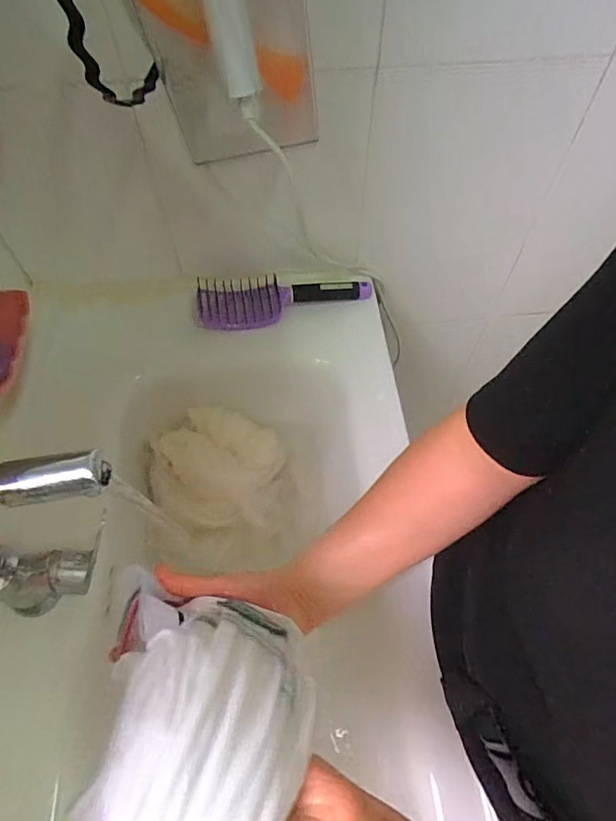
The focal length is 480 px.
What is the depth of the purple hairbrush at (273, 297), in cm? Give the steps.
Edge pixels: (195, 305), (371, 295)
True size parallel to the image plane ≈ 24.6 cm
Size in pixels = √((371 − 195)² + (305 − 295)²) = 176 px
Distance from the camera = focal length × true size / size in pixels = 480 × 24.6 / 176 = 67.1 cm
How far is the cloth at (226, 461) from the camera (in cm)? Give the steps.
Edge pixels: (148, 466), (285, 465)
True size parallel to the image plane ≈ 17.6 cm
Size in pixels = √((285 − 148)² + (466 − 465)²) = 137 px
Distance from the camera = focal length × true size / size in pixels = 480 × 17.6 / 137 = 61.7 cm
